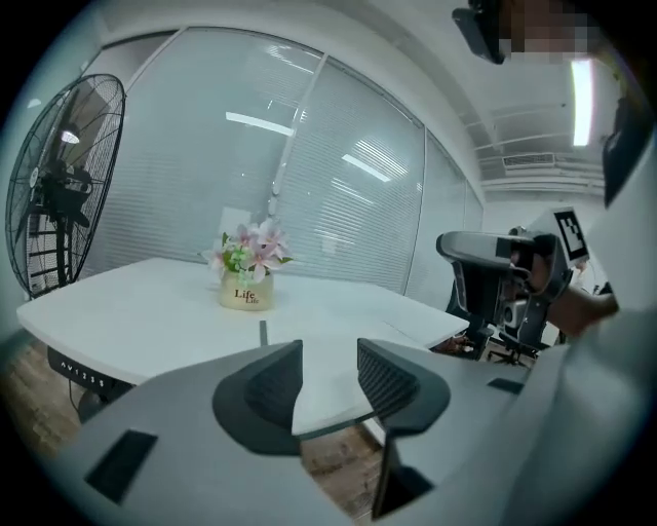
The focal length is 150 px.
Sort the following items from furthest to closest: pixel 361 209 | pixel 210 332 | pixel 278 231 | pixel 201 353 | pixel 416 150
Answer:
pixel 416 150, pixel 361 209, pixel 278 231, pixel 210 332, pixel 201 353

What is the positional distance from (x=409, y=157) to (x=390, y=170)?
0.291 m

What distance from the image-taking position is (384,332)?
1.080ft

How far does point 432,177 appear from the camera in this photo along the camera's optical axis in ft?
3.909

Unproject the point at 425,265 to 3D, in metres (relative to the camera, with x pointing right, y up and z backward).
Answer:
(0.876, -0.014, -1.285)

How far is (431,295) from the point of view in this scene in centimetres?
141.8

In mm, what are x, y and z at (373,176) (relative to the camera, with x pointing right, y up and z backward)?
(284, 574, -913)

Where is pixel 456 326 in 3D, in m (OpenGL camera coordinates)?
(0.441, -0.217, -0.430)

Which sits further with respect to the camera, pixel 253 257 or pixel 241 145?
pixel 241 145

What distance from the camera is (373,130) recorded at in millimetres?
860

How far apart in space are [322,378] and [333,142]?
103.8cm

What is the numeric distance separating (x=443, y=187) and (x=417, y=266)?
0.933 m

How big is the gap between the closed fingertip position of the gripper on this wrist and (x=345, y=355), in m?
0.147

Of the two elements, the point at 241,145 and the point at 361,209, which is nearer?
the point at 241,145

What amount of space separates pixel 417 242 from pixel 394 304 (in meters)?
0.817

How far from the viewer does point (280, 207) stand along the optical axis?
71.1 centimetres

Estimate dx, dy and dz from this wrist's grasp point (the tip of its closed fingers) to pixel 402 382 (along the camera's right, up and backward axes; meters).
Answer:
(0.028, -0.005, 0.049)

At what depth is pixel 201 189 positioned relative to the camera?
1.754ft

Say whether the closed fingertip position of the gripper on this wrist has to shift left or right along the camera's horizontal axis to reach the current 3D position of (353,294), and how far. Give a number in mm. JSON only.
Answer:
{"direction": "right", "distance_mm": 96}

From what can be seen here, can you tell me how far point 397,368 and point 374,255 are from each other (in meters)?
0.983

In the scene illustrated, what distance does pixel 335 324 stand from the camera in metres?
0.333

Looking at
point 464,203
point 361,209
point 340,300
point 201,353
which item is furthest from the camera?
point 464,203

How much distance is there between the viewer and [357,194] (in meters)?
0.886

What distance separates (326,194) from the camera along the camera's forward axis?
805 millimetres

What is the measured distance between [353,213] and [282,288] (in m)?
0.615

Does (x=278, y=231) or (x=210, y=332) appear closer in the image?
(x=210, y=332)

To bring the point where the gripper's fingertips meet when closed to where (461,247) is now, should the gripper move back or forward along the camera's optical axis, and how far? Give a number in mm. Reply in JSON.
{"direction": "forward", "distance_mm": 23}
